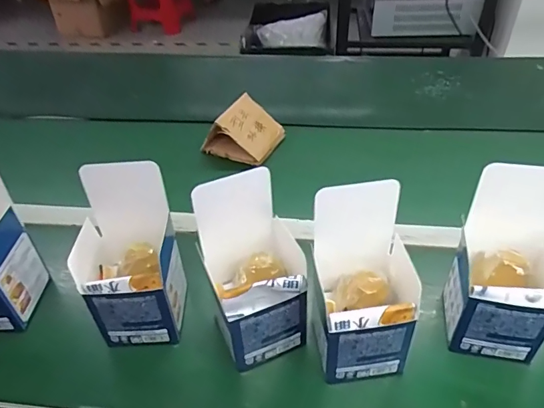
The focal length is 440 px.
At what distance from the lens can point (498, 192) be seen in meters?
0.423

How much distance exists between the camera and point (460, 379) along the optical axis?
476mm

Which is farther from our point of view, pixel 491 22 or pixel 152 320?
pixel 491 22

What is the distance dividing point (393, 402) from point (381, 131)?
480 mm

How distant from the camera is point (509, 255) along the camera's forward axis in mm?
436

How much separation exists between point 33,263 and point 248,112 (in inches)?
15.99

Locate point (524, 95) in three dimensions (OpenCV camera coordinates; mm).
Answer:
(501, -214, 865)

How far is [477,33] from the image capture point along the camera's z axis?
6.435ft

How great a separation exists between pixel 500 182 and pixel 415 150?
1.278 ft

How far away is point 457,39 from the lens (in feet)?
6.658

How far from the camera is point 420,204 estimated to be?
2.721 ft

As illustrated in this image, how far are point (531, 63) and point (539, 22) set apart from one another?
1.168 meters

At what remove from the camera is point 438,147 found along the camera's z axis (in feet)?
2.613

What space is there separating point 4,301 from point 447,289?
49.0 cm

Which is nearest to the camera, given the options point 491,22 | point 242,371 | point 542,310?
point 542,310

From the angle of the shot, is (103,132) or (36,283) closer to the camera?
(36,283)

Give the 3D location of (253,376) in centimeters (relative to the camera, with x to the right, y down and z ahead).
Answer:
(-2.0, 18.8, 47.5)

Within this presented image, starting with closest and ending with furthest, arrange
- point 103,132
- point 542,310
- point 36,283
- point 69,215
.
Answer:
point 542,310
point 36,283
point 69,215
point 103,132

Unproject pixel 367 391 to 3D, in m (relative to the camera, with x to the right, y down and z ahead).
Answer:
(0.105, 0.205, 0.476)

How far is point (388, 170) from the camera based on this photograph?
0.818 meters

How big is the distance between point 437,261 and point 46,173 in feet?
2.965

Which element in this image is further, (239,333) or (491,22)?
(491,22)

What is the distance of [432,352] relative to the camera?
477 millimetres
